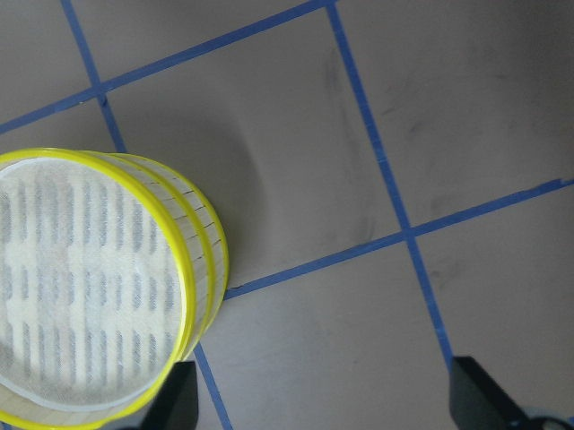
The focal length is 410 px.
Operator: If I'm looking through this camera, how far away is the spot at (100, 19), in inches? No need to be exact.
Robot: Roughly 16 inches.
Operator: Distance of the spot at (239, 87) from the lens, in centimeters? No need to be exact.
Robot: Approximately 41 centimeters.
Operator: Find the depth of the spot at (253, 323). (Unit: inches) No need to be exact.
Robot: It's 17 inches away.
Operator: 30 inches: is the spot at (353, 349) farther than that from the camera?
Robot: no
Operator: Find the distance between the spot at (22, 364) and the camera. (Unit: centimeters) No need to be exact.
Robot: The spot at (22, 364) sits about 36 centimeters away.
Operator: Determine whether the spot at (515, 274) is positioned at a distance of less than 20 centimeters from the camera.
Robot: no
